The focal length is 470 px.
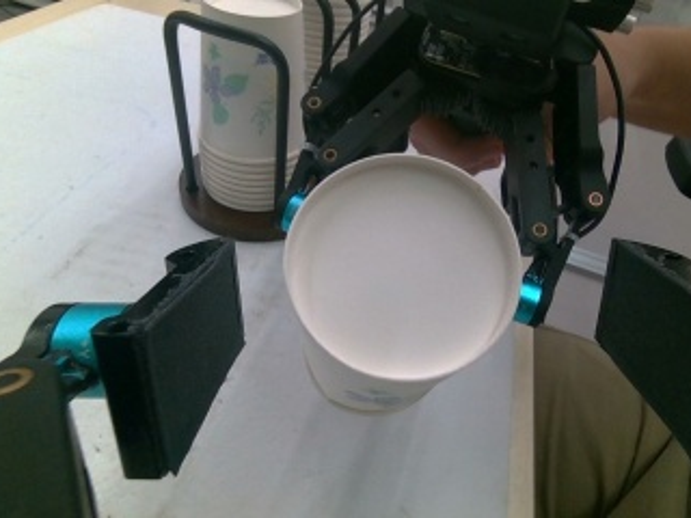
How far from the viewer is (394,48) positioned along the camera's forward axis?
0.172 meters

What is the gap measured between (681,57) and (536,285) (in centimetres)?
17.8

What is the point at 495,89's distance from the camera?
0.162 meters

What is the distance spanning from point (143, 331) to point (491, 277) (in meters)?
0.077

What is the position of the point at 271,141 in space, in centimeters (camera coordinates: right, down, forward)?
(-4.3, -6.9, 27.8)

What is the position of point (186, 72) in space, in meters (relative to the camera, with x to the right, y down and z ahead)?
(-0.154, -0.183, 0.468)

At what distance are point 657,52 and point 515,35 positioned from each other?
0.146 meters

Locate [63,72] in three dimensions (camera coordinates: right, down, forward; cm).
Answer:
(-25.4, -16.9, 44.0)

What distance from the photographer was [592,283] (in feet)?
3.756

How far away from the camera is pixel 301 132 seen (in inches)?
11.53

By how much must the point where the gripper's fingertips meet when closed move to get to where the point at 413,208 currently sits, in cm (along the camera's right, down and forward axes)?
(-0.1, -2.0, 0.3)

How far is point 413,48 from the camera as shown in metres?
0.175

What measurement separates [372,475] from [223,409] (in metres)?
0.077

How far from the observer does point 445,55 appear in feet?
0.536

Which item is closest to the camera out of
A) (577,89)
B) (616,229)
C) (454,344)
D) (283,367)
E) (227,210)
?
(454,344)

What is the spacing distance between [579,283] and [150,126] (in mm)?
1075

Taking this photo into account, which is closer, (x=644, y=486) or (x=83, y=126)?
(x=644, y=486)

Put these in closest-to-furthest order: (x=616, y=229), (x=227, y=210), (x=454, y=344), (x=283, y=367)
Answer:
(x=454, y=344)
(x=283, y=367)
(x=227, y=210)
(x=616, y=229)

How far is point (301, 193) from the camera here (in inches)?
6.82

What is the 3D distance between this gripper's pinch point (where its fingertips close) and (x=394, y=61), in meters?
0.103

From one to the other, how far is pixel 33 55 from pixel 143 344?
20.12 inches

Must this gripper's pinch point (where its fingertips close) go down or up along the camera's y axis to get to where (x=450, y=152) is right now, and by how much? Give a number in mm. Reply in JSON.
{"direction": "up", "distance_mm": 57}

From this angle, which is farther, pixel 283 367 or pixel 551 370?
pixel 551 370

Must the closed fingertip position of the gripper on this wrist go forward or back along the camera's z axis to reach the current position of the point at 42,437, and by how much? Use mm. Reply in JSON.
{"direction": "back", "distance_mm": 56}

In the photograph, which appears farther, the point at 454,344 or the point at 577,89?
the point at 577,89

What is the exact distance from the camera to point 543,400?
0.347 meters

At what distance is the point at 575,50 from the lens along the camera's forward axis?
0.523 feet
